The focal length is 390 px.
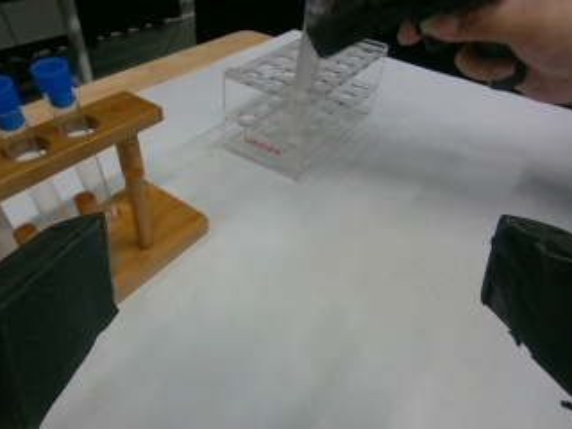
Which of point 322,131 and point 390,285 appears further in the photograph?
point 322,131

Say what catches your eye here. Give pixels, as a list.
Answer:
- clear acrylic rack [302, 111]

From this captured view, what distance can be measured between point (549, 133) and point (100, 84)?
1.703 feet

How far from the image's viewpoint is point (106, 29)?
208.9 centimetres

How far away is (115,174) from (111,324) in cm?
14.5

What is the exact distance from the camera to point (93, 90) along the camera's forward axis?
1.510 feet

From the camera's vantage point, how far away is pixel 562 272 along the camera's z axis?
7.1 centimetres

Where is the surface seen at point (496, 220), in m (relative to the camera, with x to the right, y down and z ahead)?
(0.164, 0.005, 0.314)

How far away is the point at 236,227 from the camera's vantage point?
0.920 feet

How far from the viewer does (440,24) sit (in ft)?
0.77

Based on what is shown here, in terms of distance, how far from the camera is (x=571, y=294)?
0.230ft

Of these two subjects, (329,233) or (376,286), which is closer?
(376,286)

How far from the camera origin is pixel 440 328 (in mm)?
234

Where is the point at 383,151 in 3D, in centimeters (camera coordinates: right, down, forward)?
(9.2, -6.0, 37.6)

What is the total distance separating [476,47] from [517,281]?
0.24m

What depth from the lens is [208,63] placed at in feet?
1.79

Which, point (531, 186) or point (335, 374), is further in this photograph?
point (531, 186)

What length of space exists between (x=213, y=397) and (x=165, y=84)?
366mm
